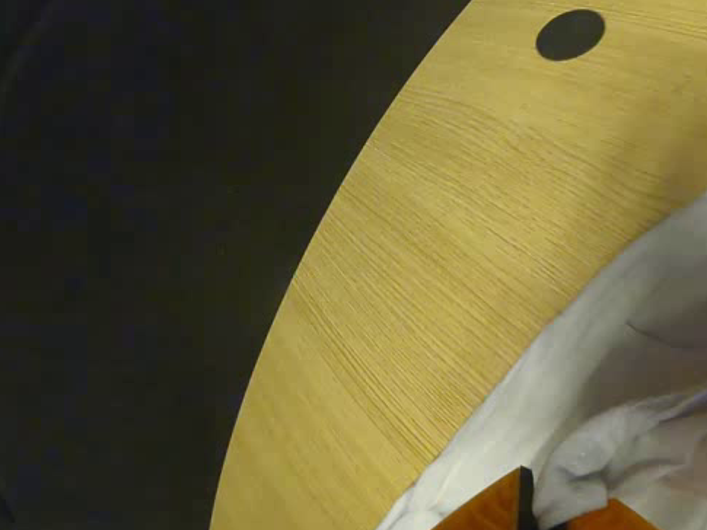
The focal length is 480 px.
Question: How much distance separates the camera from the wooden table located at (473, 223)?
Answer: 30.5 cm

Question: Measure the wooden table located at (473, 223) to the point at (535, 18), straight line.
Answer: 21.4 cm

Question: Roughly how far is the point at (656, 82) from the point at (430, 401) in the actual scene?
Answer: 27.7 cm

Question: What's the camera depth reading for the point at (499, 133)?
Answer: 31.2 cm

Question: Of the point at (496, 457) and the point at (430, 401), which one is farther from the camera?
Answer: the point at (430, 401)

